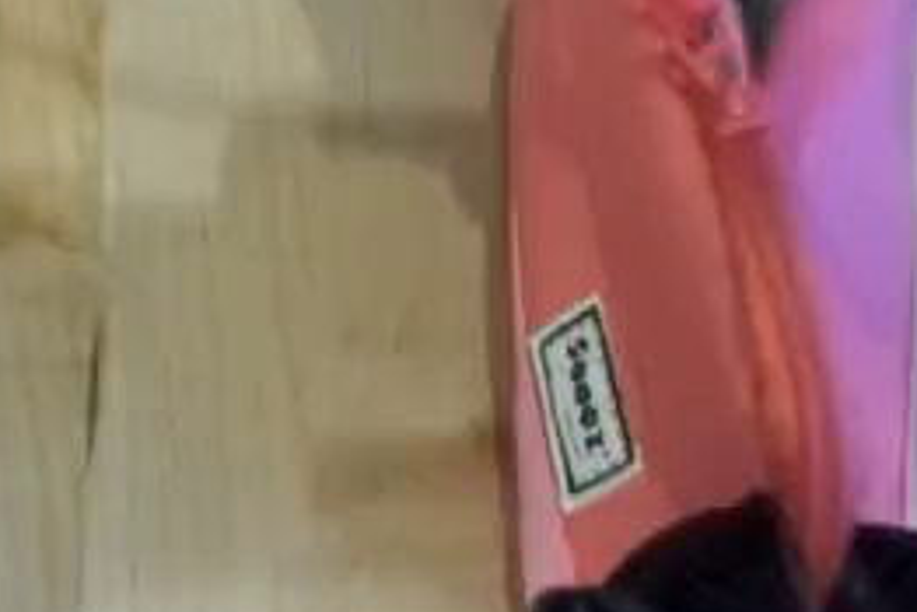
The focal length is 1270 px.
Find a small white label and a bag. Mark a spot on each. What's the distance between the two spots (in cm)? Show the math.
Small white label: pixel (575, 375), depth ≈ 22.3 cm
Bag: pixel (708, 173), depth ≈ 20.5 cm
Gap across the image ≈ 3.7 cm
Depth gap = 22.3 − 20.5 = 1.8 cm
Total distance = √(gap across the image² + depth gap²) = √(3.7² + 1.8²) = 4.1 cm
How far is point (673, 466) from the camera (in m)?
0.209
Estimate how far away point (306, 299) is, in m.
0.287
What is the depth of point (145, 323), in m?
0.278
